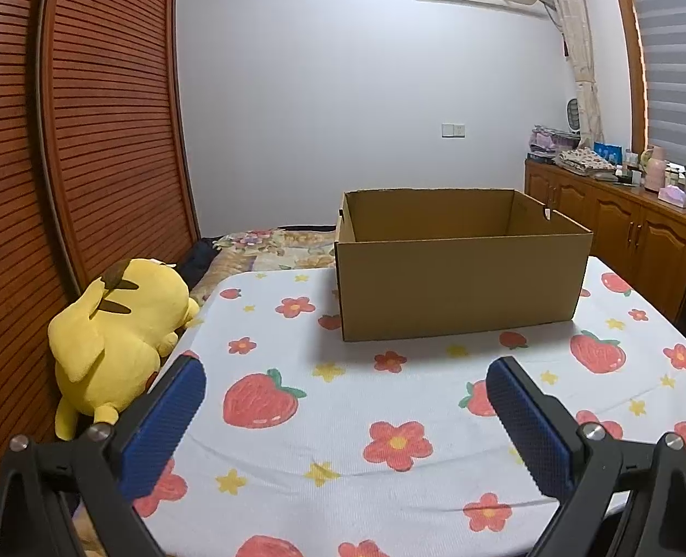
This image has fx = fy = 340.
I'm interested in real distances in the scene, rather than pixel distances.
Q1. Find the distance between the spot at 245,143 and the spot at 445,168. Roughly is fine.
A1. 5 feet

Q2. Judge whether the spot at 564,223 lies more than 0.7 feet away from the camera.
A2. Yep

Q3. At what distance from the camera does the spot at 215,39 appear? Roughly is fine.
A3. 6 feet

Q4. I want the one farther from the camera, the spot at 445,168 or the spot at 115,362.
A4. The spot at 445,168

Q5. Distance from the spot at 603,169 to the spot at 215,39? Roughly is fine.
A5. 8 feet

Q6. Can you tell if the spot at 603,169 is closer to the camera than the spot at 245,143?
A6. Yep

